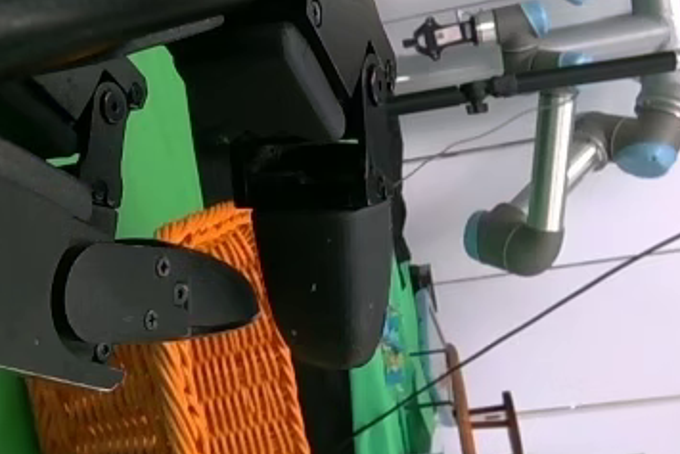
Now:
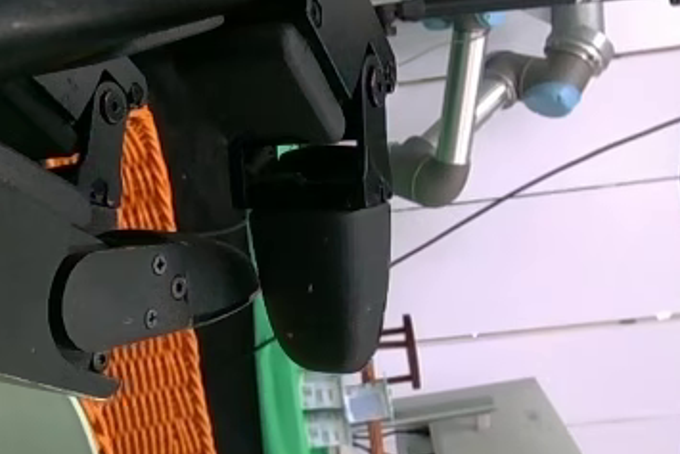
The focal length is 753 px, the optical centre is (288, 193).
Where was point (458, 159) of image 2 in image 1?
[551, 226]
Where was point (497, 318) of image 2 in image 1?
[598, 389]
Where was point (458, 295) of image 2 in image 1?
[556, 365]
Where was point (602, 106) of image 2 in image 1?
out of view
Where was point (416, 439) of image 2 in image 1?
out of view
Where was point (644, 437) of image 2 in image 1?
out of view
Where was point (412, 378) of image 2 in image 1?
out of view
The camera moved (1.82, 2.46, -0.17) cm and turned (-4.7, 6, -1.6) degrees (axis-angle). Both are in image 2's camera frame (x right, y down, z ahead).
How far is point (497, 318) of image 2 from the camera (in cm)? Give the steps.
Same point in image 1: (598, 389)
Lens distortion: small
With the camera's turn undone = (598, 389) rotated by (4.7, -6, 1.6) degrees = (500, 326)
Shift in y = 326 - 318 = 8 px, too small to triangulate
Depth ~ 221.1 cm
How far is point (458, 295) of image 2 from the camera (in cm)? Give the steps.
Same point in image 1: (556, 365)
Lens distortion: small
With the camera's turn undone = (556, 365) rotated by (4.7, -6, 1.6) degrees = (463, 303)
Shift in y = 303 - 295 = 8 px, too small to triangulate
Depth ~ 220.4 cm
